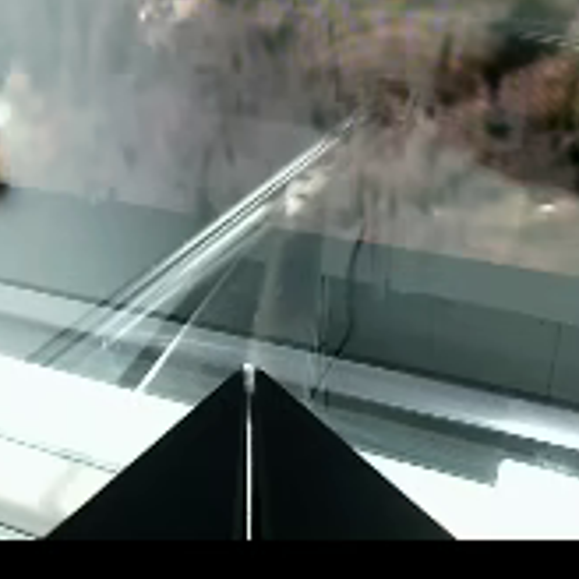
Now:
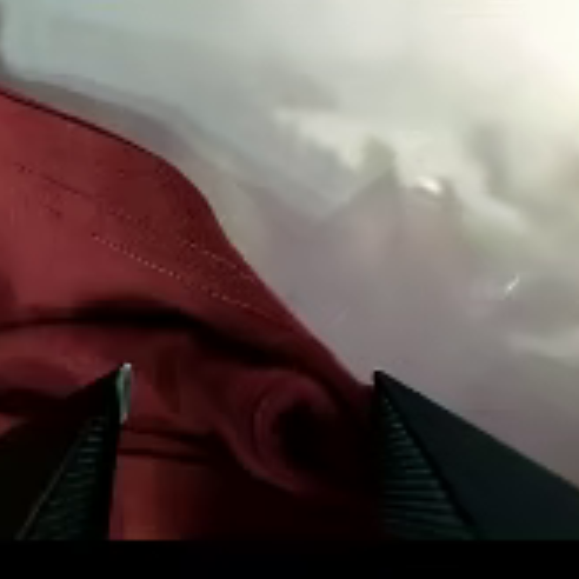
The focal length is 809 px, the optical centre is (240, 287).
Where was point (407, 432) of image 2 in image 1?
on the gripper
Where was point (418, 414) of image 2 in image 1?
on the gripper
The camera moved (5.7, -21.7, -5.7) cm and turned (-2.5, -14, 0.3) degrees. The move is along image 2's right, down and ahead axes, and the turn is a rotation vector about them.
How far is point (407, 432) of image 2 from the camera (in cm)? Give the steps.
Match in image 1: it moves with the camera, so can't triangulate
Estimated depth ≈ 16.6 cm
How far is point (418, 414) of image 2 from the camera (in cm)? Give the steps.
Match in image 1: it moves with the camera, so can't triangulate
Estimated depth ≈ 16.9 cm
